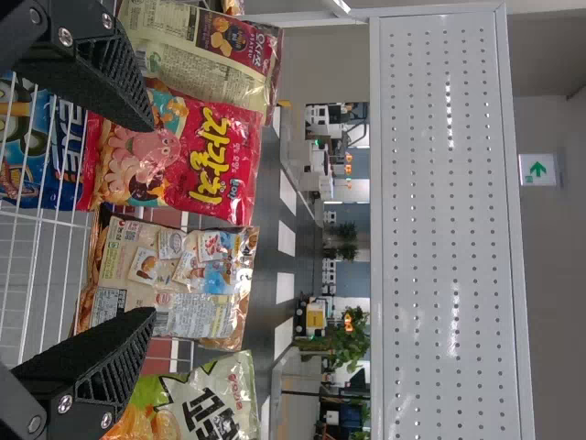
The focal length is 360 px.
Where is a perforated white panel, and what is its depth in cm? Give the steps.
Pixel: (449, 220)
Edge pixels: (371, 225), (520, 220)
Size in pixels = sqrt((520 - 371)^2 + (225 - 220)^2) = 149 px
Actual size: about 18.7 cm
Depth = focal length * actual size / size in pixels = 360 * 18.7 / 149 = 45.2 cm
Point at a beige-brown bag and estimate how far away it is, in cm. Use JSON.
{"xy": [169, 285], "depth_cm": 44.4}
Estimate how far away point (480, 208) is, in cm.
46.7
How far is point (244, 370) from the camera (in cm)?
48.8
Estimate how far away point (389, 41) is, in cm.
52.2
